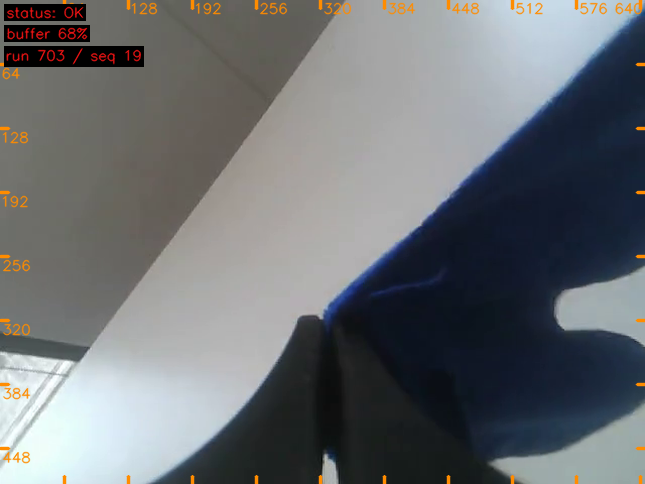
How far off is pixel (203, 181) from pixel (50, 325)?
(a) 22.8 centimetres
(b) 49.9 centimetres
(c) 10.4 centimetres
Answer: b
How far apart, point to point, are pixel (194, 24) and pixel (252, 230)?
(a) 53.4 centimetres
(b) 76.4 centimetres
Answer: a
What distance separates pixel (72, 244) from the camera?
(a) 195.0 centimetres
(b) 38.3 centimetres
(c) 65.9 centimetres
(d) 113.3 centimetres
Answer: d
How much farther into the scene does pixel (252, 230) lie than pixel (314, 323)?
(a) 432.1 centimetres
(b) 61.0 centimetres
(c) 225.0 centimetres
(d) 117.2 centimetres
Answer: b
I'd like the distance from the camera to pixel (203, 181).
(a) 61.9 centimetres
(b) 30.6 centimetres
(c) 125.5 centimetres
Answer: c
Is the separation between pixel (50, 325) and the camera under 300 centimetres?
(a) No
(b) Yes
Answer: b
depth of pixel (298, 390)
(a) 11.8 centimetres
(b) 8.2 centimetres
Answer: b
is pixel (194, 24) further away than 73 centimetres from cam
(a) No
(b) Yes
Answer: b
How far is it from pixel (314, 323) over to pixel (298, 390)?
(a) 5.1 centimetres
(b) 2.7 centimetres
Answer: b
